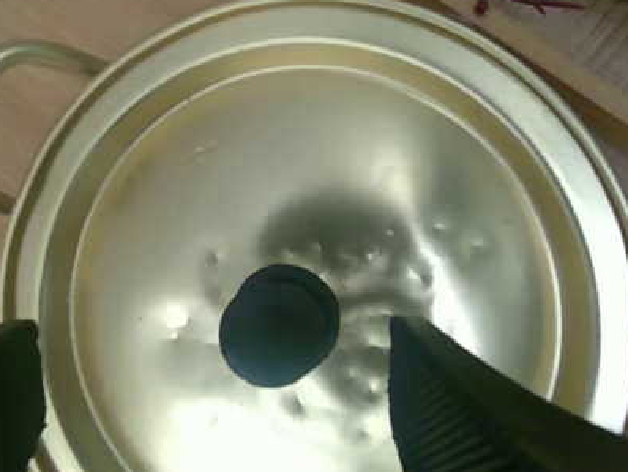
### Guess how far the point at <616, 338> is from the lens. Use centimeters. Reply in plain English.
The point at <616, 338> sits 15.1 cm from the camera.

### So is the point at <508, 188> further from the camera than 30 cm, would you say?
no

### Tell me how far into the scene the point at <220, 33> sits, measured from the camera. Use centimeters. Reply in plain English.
In camera coordinates, the point at <220, 33> has a depth of 16.2 cm.

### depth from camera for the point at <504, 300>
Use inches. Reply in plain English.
The camera is separated from the point at <504, 300> by 6.2 in.

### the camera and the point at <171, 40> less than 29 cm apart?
yes

